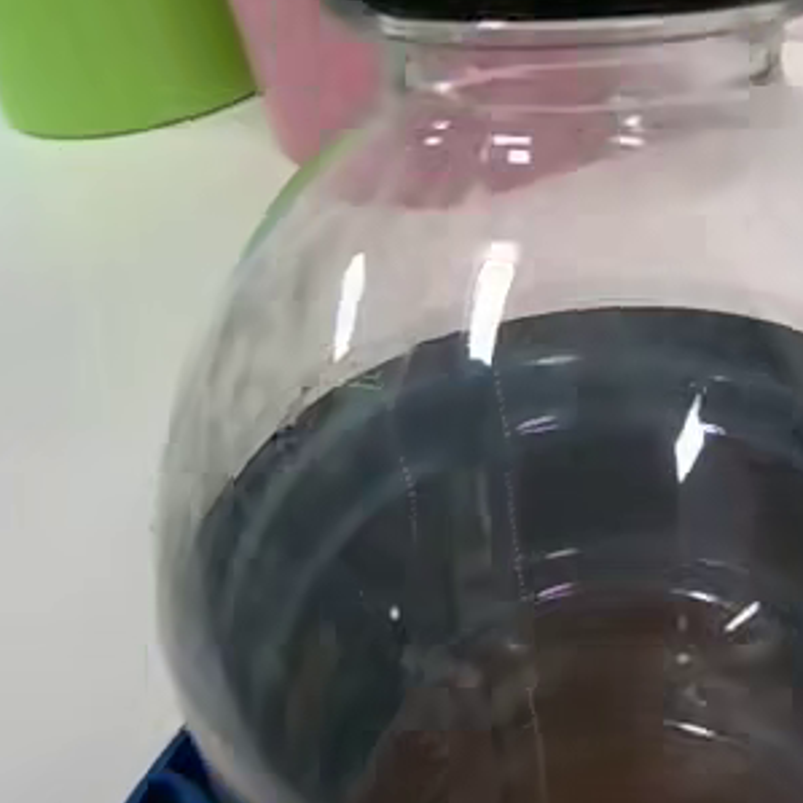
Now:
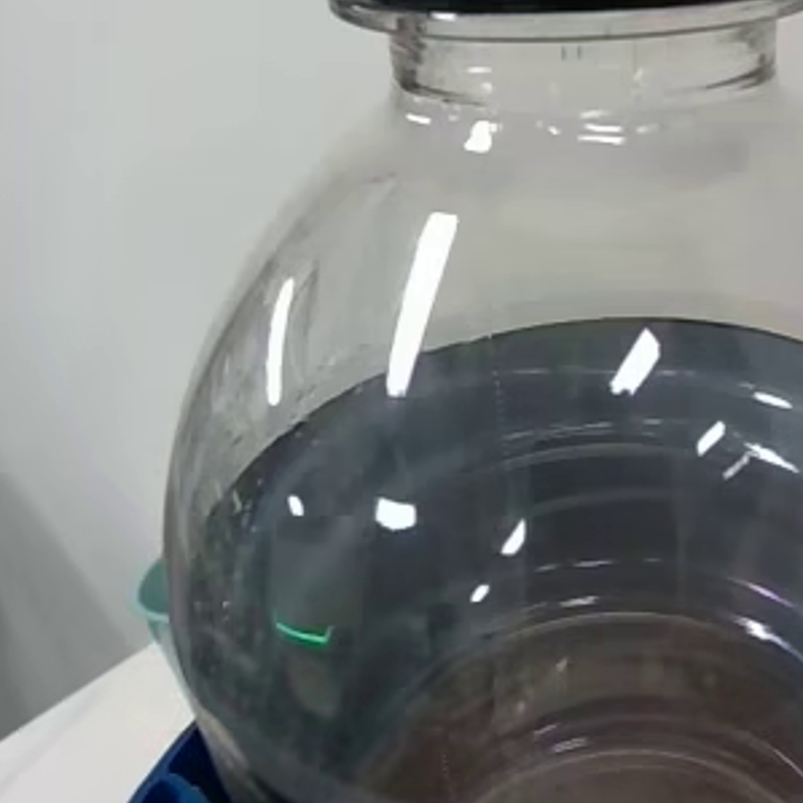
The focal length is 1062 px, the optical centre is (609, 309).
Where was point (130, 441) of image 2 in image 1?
out of view
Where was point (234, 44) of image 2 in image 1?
out of view
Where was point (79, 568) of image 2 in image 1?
out of view
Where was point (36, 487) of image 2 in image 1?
out of view
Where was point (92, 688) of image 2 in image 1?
out of view
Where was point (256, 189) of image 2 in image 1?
out of view
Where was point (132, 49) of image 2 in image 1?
out of view
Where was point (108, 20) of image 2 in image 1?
out of view
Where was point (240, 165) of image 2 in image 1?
out of view
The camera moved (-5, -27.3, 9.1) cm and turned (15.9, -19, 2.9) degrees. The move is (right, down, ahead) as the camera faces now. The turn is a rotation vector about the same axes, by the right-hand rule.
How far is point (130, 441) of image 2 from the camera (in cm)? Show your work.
Match in image 1: out of view, so can't triangulate
Depth ~ 91.5 cm
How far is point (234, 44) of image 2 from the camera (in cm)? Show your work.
Match in image 1: out of view, so can't triangulate
Depth ~ 59.1 cm
